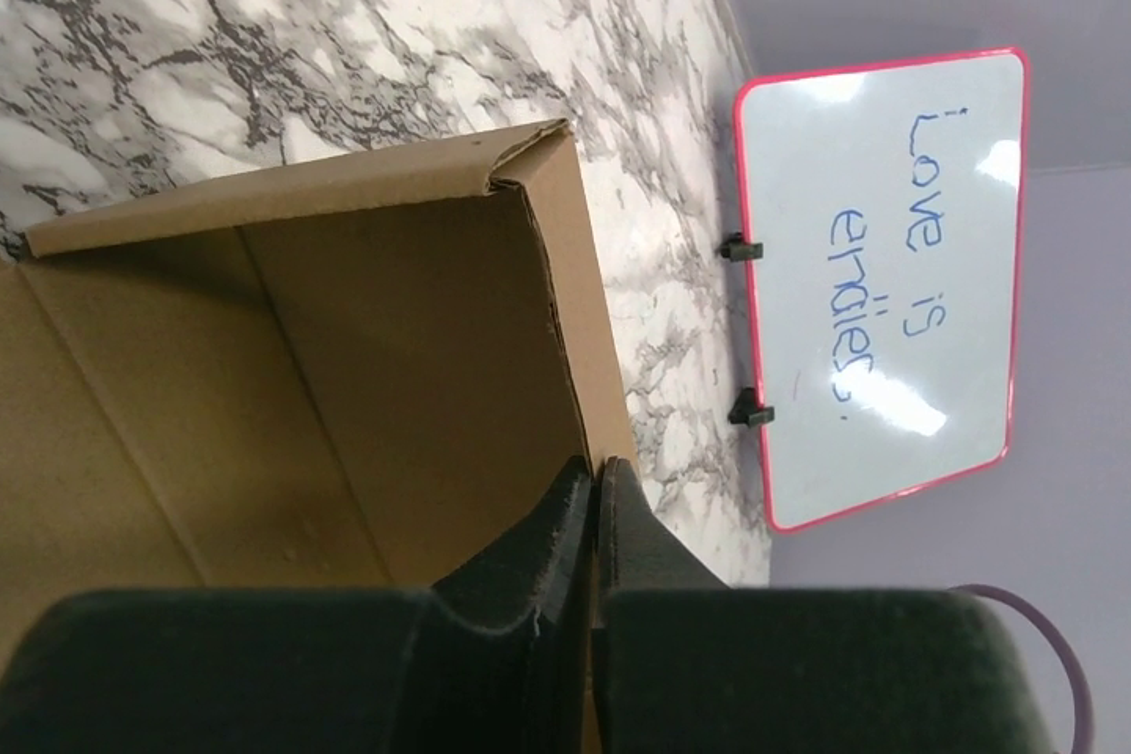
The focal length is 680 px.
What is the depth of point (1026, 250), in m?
0.814
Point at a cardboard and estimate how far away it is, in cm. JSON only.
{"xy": [289, 373], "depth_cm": 17.9}
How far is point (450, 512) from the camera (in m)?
0.193
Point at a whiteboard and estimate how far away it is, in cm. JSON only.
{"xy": [877, 148], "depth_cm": 58.7}
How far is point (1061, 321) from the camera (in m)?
0.786
